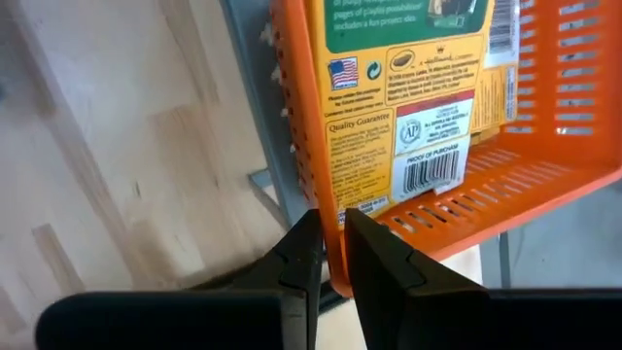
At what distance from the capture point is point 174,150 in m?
0.250

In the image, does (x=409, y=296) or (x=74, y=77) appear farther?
(x=74, y=77)

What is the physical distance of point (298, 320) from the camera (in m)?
0.051

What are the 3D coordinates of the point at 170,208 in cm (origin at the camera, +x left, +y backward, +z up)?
(11.4, -25.8, -2.8)

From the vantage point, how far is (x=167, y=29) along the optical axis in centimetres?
23.2

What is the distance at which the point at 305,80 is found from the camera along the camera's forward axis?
0.092 m

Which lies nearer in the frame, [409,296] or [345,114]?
[409,296]

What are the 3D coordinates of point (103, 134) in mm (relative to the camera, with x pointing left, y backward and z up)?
(150, -229, 29)

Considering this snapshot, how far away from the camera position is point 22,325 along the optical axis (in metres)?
0.234

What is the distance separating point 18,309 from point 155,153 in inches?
5.88

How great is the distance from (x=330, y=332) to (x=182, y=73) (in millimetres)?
282

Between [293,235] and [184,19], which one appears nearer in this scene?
[293,235]

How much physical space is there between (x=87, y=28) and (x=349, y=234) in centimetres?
23.3

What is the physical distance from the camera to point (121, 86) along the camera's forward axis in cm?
22.8

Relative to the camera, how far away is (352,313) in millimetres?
335

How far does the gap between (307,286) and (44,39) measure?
0.822ft

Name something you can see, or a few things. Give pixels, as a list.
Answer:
- yellow-orange printed box [408,107]

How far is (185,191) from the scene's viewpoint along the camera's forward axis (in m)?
0.260
